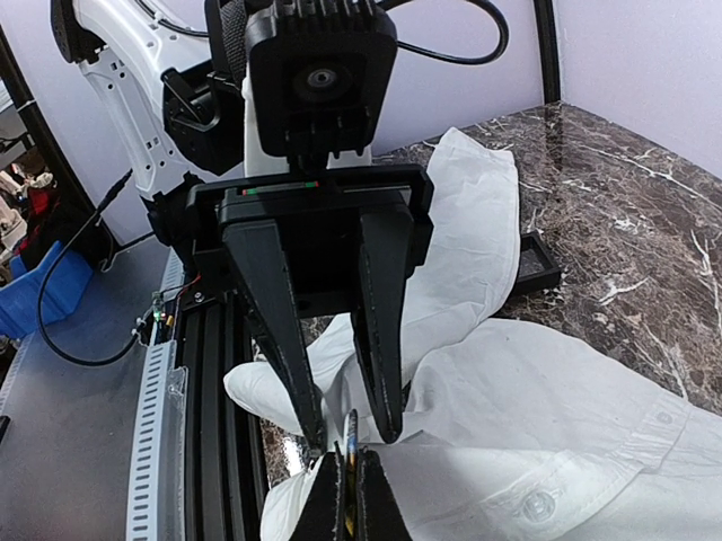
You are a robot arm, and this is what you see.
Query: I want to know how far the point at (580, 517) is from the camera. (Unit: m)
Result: 0.179 m.
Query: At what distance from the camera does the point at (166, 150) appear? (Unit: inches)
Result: 16.0 in.
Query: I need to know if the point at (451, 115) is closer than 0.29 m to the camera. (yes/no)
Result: No.
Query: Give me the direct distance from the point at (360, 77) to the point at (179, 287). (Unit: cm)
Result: 49.4 cm.
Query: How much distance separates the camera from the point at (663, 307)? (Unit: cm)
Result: 28.9 cm.
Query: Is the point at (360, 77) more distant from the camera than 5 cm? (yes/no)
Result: Yes.
